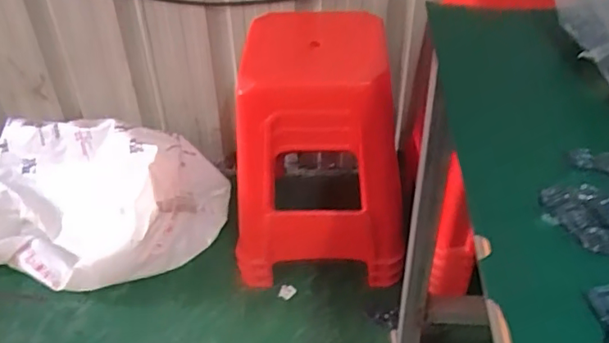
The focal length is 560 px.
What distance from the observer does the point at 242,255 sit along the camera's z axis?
1.290 meters

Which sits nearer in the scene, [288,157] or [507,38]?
[507,38]

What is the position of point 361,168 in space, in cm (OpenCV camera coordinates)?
(11.1, -0.6, 108.4)

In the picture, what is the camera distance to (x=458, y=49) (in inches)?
27.36

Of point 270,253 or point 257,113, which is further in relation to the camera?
point 270,253

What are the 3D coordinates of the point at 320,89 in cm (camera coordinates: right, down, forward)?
(2.9, -15.4, 103.7)

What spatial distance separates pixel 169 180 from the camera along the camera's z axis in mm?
1293

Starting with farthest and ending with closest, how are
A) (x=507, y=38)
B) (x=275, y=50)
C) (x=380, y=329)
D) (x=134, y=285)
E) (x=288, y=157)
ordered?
(x=288, y=157), (x=134, y=285), (x=380, y=329), (x=275, y=50), (x=507, y=38)

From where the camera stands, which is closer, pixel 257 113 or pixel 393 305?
pixel 257 113

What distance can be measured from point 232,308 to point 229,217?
0.272 meters

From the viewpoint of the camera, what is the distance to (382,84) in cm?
95.5

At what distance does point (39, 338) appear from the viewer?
126.0 cm

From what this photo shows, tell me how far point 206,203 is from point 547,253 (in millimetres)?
1161

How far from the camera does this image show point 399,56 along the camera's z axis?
4.239 feet

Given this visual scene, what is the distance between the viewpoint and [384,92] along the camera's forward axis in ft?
3.165

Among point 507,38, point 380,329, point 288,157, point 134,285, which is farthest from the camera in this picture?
point 288,157

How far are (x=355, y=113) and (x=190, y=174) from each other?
53.6cm

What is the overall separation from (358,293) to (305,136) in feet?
1.370

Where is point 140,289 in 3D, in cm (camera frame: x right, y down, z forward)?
(-39.0, 28.0, 134.6)

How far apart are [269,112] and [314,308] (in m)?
0.473

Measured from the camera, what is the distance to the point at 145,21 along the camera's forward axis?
1591 mm

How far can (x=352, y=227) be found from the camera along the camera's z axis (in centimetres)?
118.5

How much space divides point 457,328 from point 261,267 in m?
0.451
